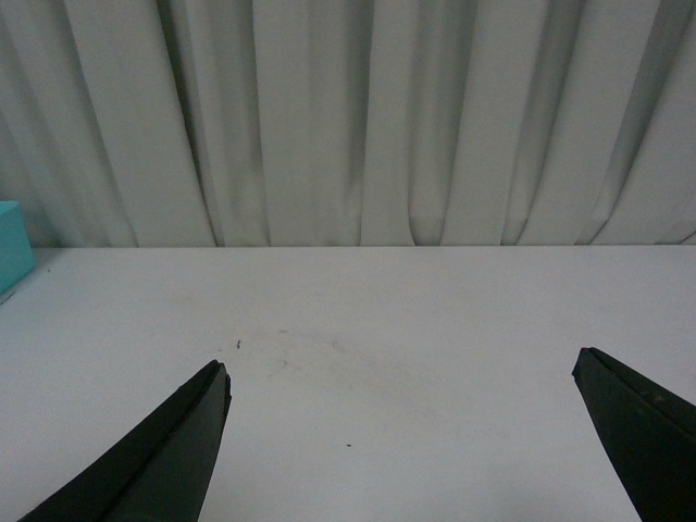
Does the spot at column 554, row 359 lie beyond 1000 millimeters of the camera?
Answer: No
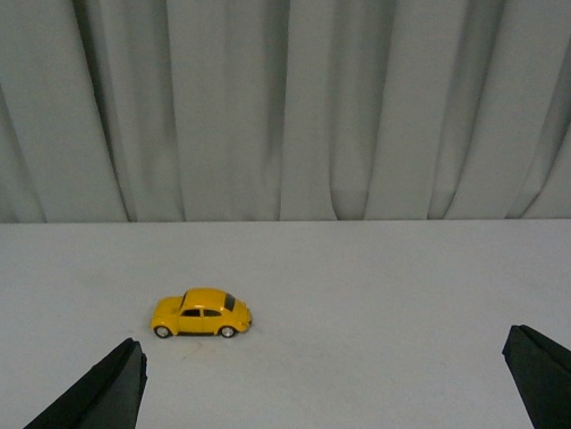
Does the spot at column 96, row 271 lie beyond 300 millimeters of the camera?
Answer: Yes
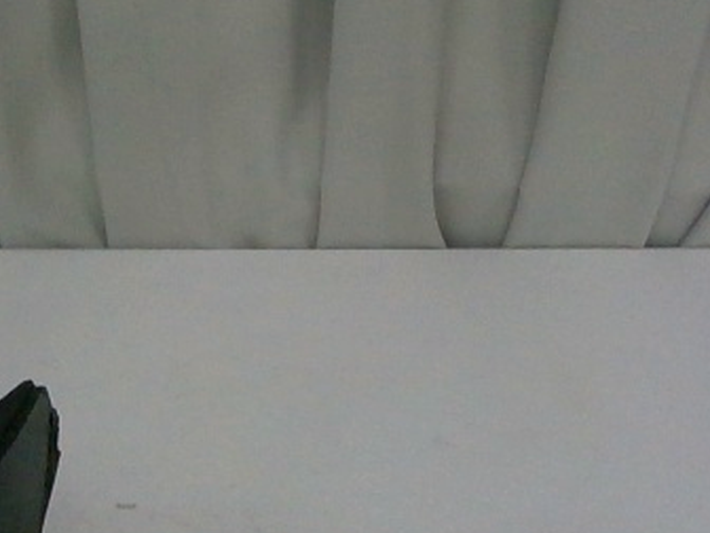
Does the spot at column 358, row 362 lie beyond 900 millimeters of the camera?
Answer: No
